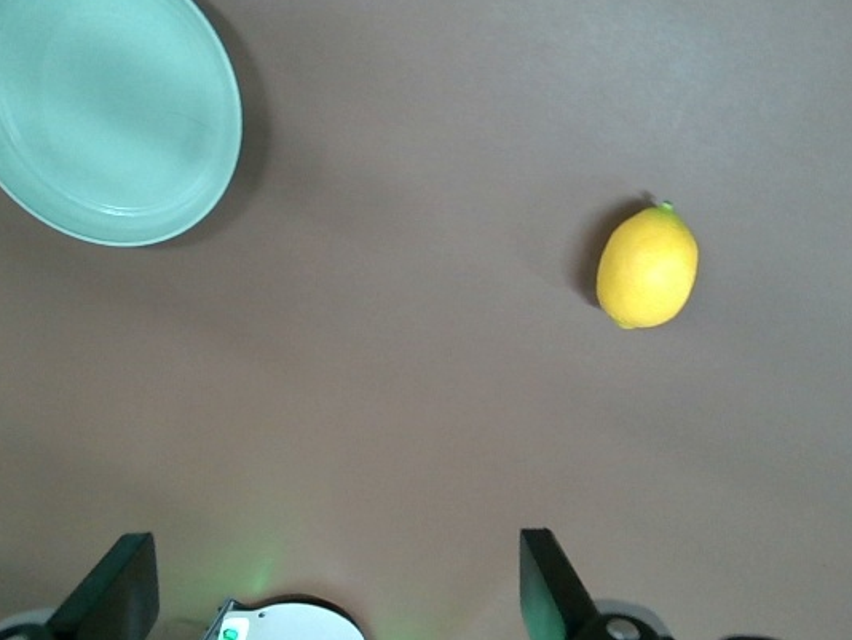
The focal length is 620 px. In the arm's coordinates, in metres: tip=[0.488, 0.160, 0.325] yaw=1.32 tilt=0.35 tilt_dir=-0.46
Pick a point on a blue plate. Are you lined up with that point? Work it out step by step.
Blue plate: at (94, 88)
Going straight down, the gripper lands at: (394, 198)
Gap right in the picture ≈ -0.209 m
Gap up in the picture ≈ 0.079 m
Picture right, in the arm's axes = (cos(yaw), sin(yaw)) = (cos(1.32), sin(1.32)) = (0.248, 0.969)
Picture up, in the arm's axes = (-sin(yaw), cos(yaw)) = (-0.969, 0.248)
Move = gap right × picture right + gap up × picture up = -0.209 × (0.248, 0.969) + 0.079 × (-0.969, 0.248) = (-0.128, -0.183) m
Goal = tip + move = (0.488, 0.160) + (-0.128, -0.183) = (0.360, -0.023) m
Distance to move = √((-0.128)² + (-0.183)²) = 0.223 m
Lined up (within 0.02 m)? 0.223 ≥ 0.02, so no
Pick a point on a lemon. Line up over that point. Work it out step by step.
Lemon: at (651, 254)
Going straight down, the gripper lands at: (394, 198)
Gap right in the picture ≈ 0.174 m
Gap up in the picture ≈ -0.022 m
Picture right, in the arm's axes = (cos(yaw), sin(yaw)) = (cos(1.32), sin(1.32)) = (0.248, 0.969)
Picture up, in the arm's axes = (-sin(yaw), cos(yaw)) = (-0.969, 0.248)
Move = gap right × picture right + gap up × picture up = 0.174 × (0.248, 0.969) + (-0.022) × (-0.969, 0.248) = (0.064, 0.163) m
Goal = tip + move = (0.488, 0.160) + (0.064, 0.163) = (0.552, 0.323) m
Distance to move = √(0.064² + 0.163²) = 0.175 m
Lined up before moving (within 0.02 m)? 0.175 ≥ 0.02, so no
